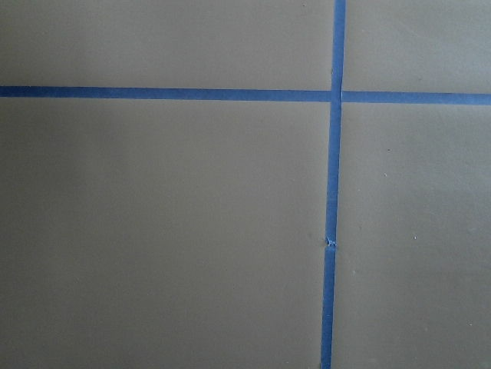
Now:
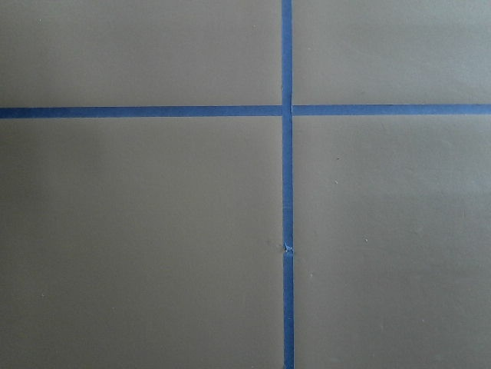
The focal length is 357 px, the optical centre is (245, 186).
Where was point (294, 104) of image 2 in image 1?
[344, 89]
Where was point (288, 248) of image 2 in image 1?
[330, 242]
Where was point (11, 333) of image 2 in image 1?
[46, 315]
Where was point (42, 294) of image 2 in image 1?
[77, 278]
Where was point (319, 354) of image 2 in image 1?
[358, 354]
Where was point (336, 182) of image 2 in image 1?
[385, 175]
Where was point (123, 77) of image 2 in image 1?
[165, 57]
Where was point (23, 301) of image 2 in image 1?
[58, 284]
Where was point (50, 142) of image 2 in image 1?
[89, 123]
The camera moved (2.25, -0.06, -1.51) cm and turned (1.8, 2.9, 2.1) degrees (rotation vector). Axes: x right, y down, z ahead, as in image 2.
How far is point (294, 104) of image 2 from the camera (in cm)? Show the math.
In image 1: (344, 89)
Lens distortion: small
Corrected for the turn = (344, 89) rotated by (-1.8, -2.9, -2.1) degrees = (321, 99)
Disparity in x = 321 − 294 = 27 px
Pixels from centre = 321 − 245 = 76 px
Depth = (focal length × move right − pixels from centre × move ahead) / disparity = (357 × 2.25 − 76 × (-1.51)) / 27 = (803.25 − (-114.76)) / 27 = 918.01 / 27 = 34.0 cm
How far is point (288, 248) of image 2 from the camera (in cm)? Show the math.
In image 1: (330, 242)
Lens distortion: small
Corrected for the turn = (330, 242) rotated by (-1.8, -2.9, -2.1) degrees = (314, 250)
Disparity in x = 314 − 288 = 26 px
Pixels from centre = 314 − 245 = 69 px
Depth = (focal length × move right − pixels from centre × move ahead) / disparity = (357 × 2.25 − 69 × (-1.51)) / 26 = (803.25 − (-104.19)) / 26 = 907.44 / 26 = 34.9 cm
